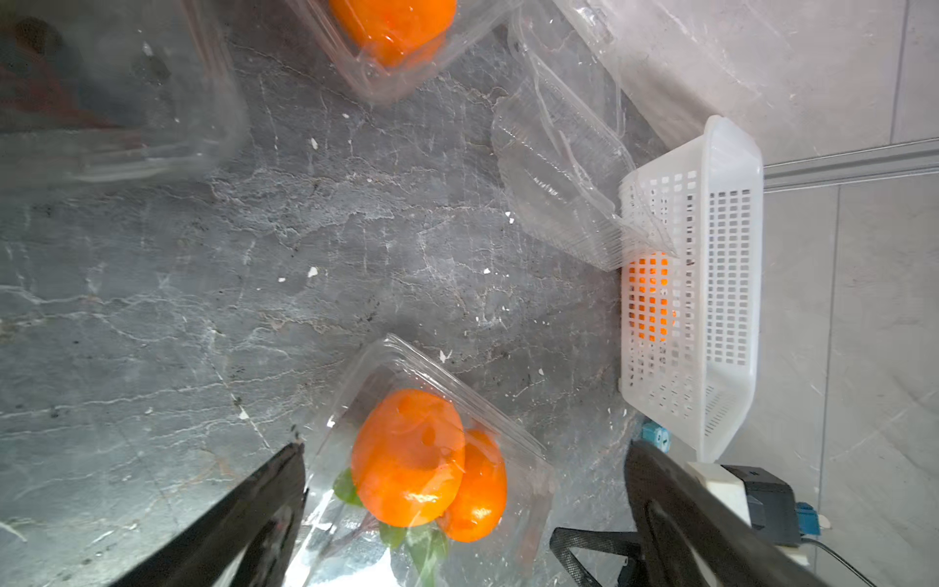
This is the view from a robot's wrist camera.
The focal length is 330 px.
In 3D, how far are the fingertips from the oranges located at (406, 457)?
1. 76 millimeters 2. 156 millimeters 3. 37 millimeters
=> 1. 76 millimeters
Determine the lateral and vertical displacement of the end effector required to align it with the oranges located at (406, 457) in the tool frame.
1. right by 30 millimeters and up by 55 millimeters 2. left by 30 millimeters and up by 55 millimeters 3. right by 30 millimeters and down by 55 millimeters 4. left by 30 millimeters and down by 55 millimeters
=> 4. left by 30 millimeters and down by 55 millimeters
